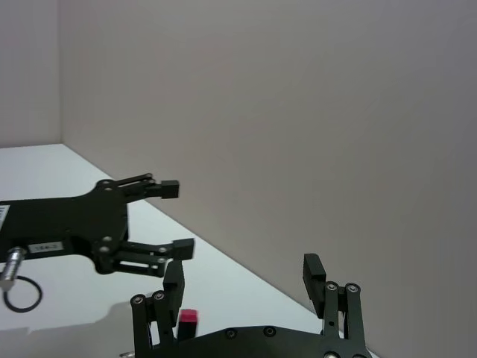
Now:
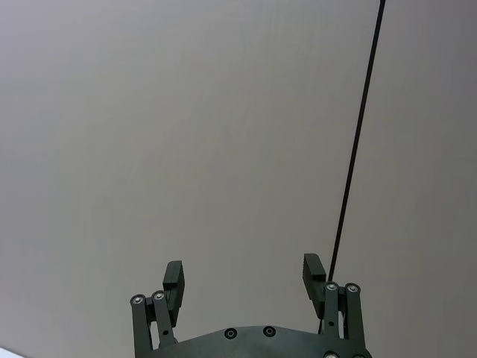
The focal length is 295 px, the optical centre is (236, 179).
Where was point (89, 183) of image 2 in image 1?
[296, 100]
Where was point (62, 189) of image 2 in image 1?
[265, 103]
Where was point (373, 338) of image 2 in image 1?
out of view
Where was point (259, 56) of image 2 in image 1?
out of view
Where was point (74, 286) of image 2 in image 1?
[262, 196]
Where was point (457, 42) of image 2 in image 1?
out of view
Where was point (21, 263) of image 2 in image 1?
[214, 168]
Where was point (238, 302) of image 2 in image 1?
[452, 246]
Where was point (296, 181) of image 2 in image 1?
out of view
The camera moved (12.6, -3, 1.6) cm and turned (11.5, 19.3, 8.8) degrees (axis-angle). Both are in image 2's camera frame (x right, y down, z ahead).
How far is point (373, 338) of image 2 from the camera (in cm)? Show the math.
Match in image 1: out of view, so can't triangulate
Depth by eye ≈ 28.7 cm
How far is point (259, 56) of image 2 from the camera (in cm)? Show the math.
Match in image 1: out of view, so can't triangulate
Depth by eye ≈ 29.7 cm
